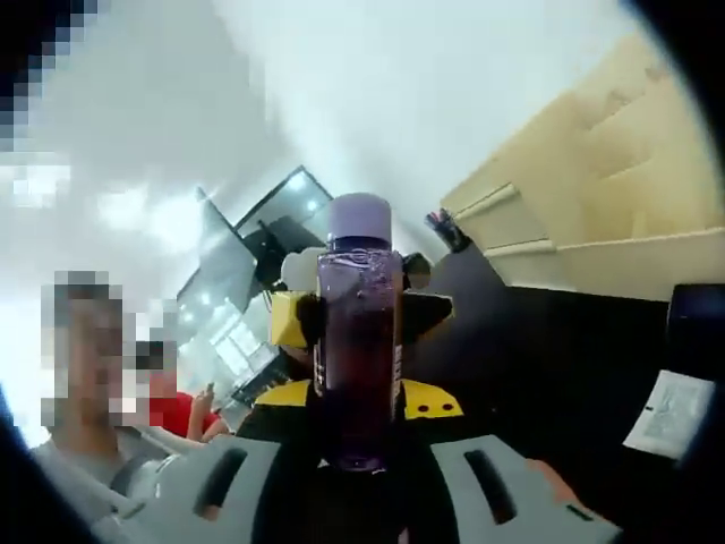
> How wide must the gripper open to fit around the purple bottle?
approximately 28 mm
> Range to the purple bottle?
approximately 89 mm
